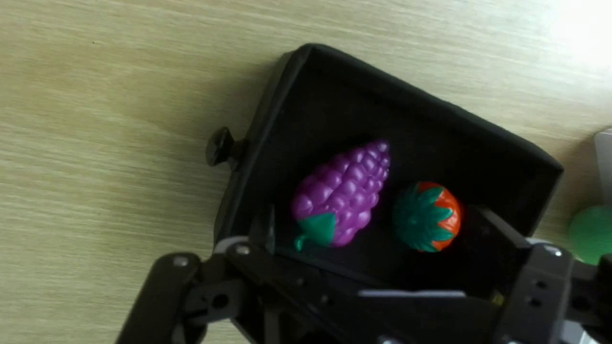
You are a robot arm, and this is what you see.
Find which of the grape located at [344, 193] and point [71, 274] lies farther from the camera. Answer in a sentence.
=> The farther one is point [71, 274].
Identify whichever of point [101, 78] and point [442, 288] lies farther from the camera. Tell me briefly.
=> Point [442, 288], I'd say.
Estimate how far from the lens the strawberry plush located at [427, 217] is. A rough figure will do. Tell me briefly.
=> Approximately 223 millimetres.
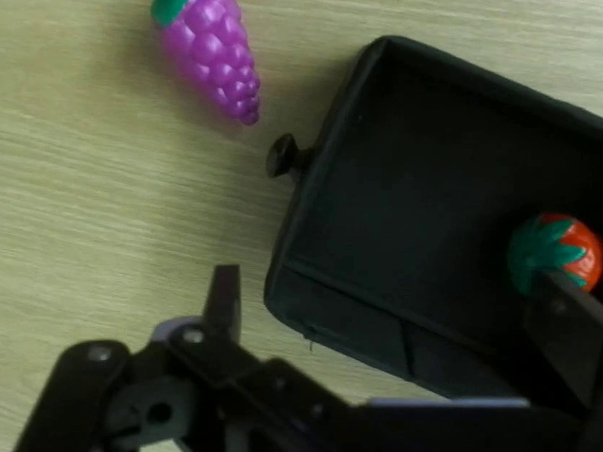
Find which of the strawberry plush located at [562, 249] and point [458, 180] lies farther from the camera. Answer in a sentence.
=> The farther one is point [458, 180].
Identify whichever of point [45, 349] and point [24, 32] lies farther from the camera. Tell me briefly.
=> Point [45, 349], I'd say.
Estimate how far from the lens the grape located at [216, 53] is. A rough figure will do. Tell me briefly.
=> Approximately 248 millimetres.
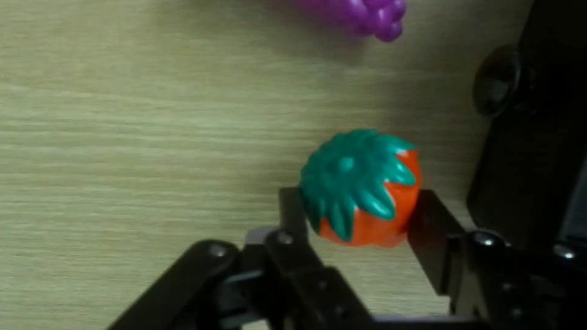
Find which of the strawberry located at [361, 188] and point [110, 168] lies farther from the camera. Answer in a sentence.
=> The farther one is point [110, 168].
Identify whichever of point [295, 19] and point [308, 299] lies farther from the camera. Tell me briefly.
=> Point [295, 19], I'd say.
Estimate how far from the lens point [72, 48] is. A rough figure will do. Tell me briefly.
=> Approximately 198 millimetres.
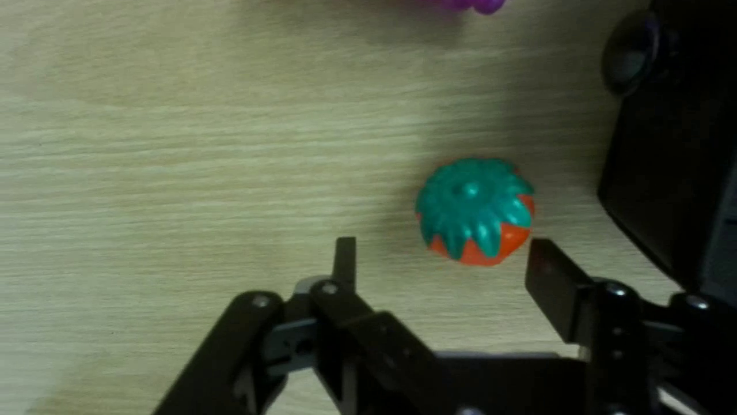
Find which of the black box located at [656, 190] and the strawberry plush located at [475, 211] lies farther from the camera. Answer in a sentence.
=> The farther one is the strawberry plush.
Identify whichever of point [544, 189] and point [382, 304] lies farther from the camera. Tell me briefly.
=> Point [382, 304], I'd say.
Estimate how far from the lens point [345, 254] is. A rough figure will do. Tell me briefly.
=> Approximately 144 millimetres.
